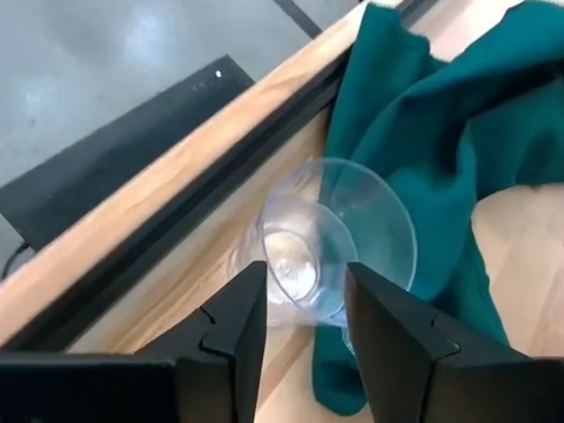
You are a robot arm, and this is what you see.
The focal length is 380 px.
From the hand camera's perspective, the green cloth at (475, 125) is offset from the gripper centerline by 0.9 inches up.
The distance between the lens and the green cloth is 10.6 inches.
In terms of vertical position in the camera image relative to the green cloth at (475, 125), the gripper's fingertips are further down.
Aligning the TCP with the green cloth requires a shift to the right.
